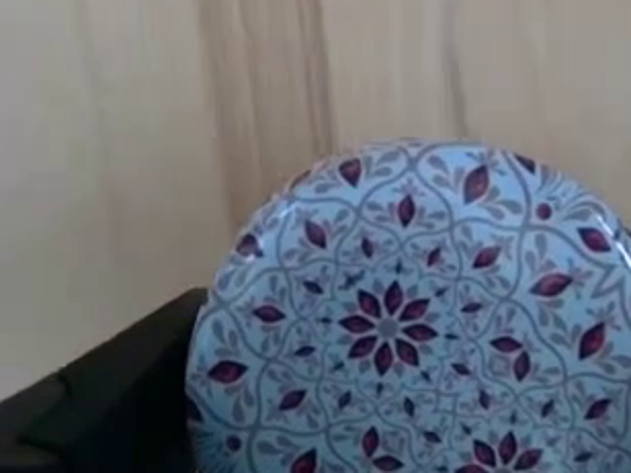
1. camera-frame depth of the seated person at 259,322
I can't find the seated person in this picture.
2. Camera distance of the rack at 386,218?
I can't answer that: there isn't a rack in the photo.
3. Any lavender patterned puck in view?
yep
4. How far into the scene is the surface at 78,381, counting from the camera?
2.9 inches
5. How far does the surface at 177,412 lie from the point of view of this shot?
3.4 inches
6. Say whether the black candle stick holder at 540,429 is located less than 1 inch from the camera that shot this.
I can't find the black candle stick holder in this picture.
